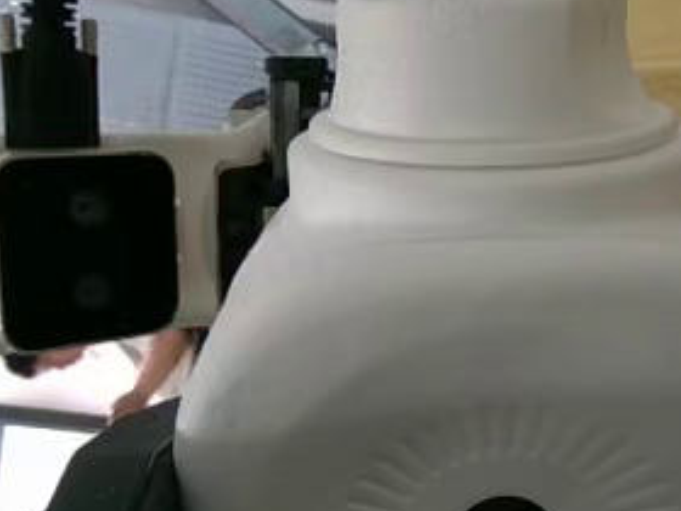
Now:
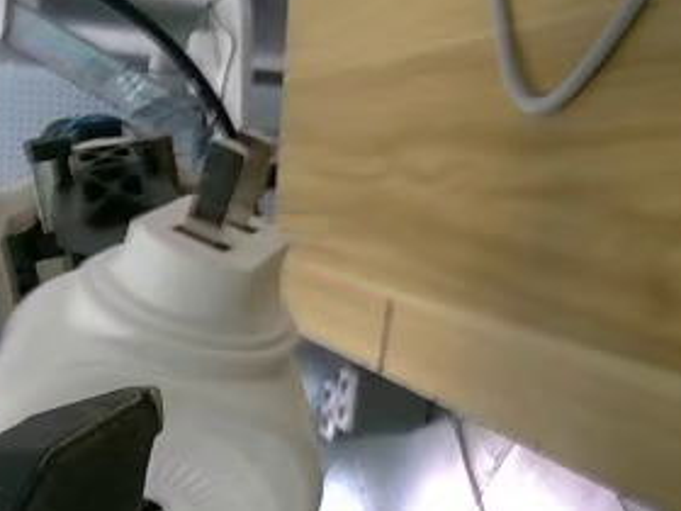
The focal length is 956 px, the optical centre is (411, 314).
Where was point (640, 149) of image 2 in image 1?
out of view
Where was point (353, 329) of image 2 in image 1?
hidden
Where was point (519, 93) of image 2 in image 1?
out of view
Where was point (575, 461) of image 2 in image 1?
out of view
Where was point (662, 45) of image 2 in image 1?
out of view
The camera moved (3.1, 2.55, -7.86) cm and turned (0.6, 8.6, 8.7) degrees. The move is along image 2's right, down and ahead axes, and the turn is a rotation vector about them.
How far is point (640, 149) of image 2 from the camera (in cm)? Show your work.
In image 1: out of view, so can't triangulate
Depth by eye ≈ 37.4 cm
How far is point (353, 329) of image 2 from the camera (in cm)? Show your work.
In image 1: hidden, so can't triangulate
Depth by eye ≈ 63.3 cm
